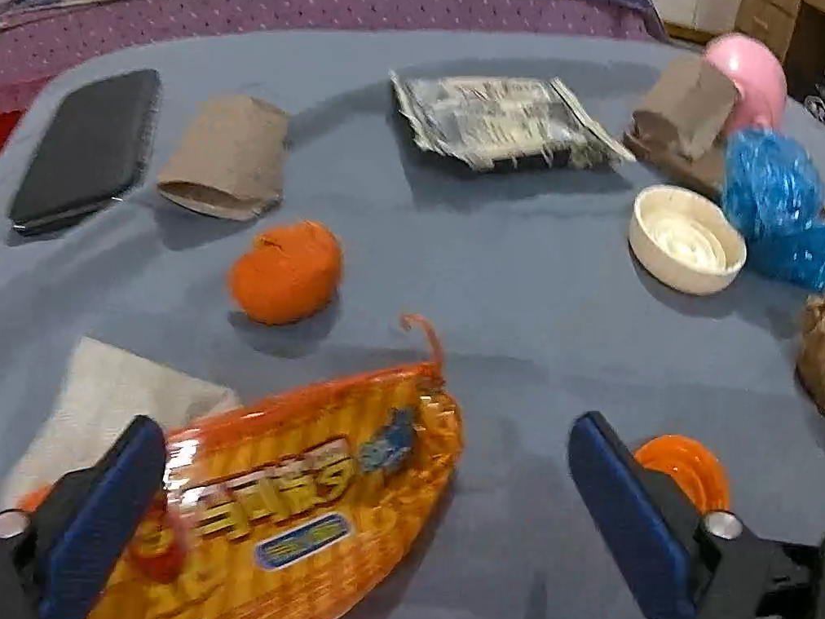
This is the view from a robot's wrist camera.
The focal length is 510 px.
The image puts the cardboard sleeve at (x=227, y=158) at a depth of 217 mm.
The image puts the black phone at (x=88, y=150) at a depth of 255 mm.
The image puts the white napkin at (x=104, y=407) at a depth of 137 mm.
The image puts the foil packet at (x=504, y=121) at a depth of 259 mm.
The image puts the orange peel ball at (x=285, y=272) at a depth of 178 mm.
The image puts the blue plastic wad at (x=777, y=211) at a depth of 167 mm.
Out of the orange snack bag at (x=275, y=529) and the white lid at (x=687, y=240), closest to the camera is the orange snack bag.
